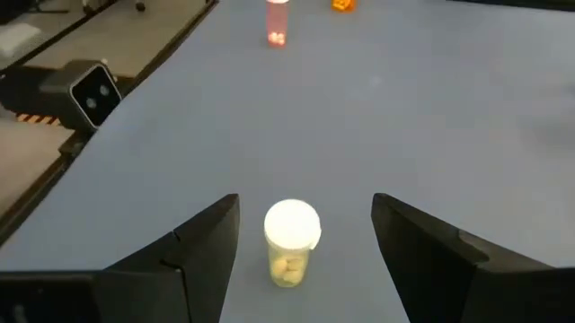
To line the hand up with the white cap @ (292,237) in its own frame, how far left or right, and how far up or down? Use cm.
0.8 to the left and 2.4 down
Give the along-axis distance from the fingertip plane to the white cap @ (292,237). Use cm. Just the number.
1.6
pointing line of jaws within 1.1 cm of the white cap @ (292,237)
Nope.
